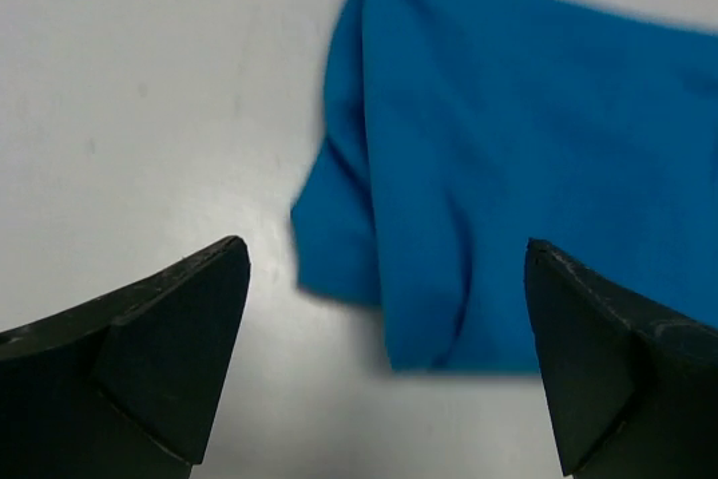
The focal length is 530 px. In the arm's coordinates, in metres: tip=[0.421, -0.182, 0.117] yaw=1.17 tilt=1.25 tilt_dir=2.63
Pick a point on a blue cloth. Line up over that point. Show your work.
Blue cloth: pixel (500, 115)
Spot straight below the gripper: (333, 291)
Offset right in the picture ~ 0.066 m
Offset up in the picture ~ 0.078 m
Picture right, in the arm's axes = (cos(yaw), sin(yaw)) = (cos(1.17), sin(1.17)) = (0.390, 0.921)
Picture up, in the arm's axes = (-sin(yaw), cos(yaw)) = (-0.921, 0.390)
Move = offset right * picture right + offset up * picture up = 0.066 * (0.390, 0.921) + 0.078 * (-0.921, 0.390) = (-0.046, 0.091) m
Target = tip + move = (0.421, -0.182) + (-0.046, 0.091) = (0.375, -0.091) m
Distance to move = sqrt((-0.046)**2 + 0.091**2) = 0.102 m
Already lined up (within 0.02 m)? 0.102 >= 0.02, so no
